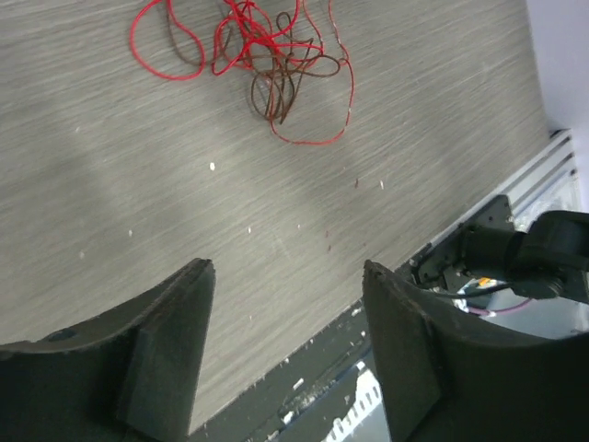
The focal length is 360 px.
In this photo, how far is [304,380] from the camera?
354 mm

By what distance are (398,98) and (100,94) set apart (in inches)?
11.28

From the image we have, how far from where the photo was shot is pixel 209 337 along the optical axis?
0.300m

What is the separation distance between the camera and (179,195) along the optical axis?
27.8 centimetres

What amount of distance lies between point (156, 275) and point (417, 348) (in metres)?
0.233

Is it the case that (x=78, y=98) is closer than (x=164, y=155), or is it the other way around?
(x=78, y=98)

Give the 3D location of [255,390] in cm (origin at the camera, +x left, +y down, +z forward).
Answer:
(3.6, 15.3, 32.7)

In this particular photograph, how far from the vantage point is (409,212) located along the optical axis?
1.352 feet

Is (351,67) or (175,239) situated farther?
(351,67)

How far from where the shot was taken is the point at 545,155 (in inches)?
22.13

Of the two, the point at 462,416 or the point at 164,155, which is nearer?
the point at 462,416

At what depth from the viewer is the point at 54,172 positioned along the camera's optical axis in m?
0.236

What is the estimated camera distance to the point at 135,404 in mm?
74

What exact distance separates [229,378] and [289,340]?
6.4 centimetres

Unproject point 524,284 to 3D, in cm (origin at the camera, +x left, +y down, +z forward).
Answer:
(-23.8, 6.4, 37.2)

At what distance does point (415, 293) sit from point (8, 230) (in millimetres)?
249

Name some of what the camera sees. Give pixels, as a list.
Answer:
- cables [267,69]

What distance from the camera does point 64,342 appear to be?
6.5 cm
